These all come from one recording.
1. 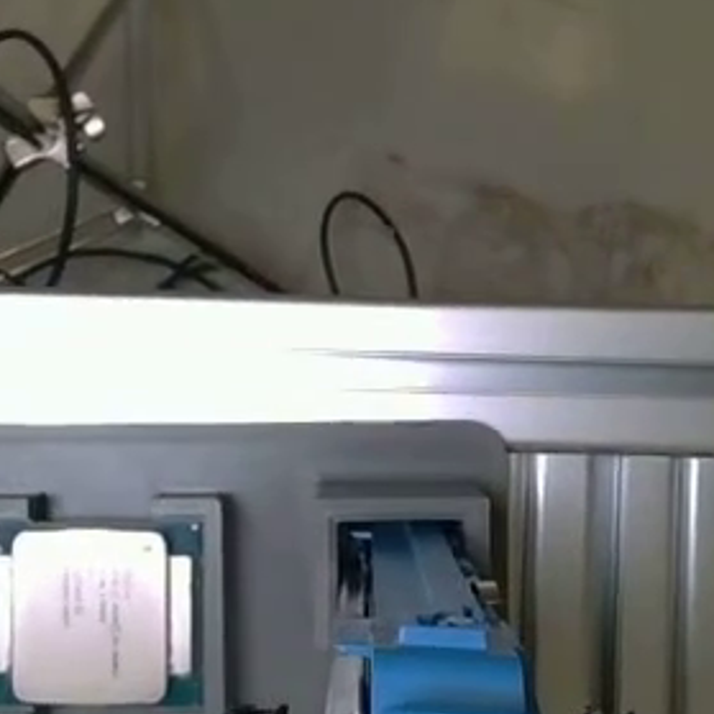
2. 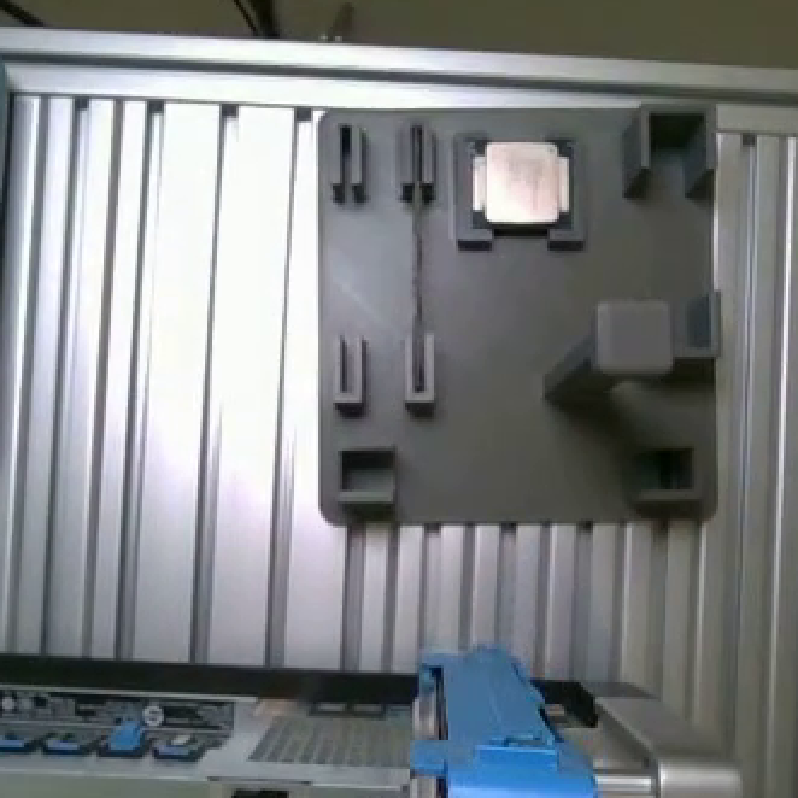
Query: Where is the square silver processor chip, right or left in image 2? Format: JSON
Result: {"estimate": "right"}
